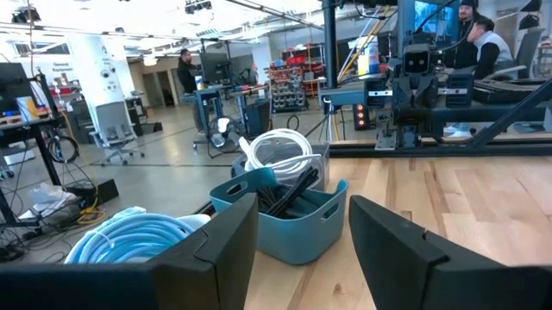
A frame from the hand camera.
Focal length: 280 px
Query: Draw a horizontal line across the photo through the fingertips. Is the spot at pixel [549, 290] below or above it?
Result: Below.
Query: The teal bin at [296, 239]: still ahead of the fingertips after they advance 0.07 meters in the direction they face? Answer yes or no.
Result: Yes.
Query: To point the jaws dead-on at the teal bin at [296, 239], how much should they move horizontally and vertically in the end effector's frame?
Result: Right: 0.010 meters / down: 0.146 meters.
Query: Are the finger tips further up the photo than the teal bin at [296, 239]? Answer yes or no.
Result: Yes.
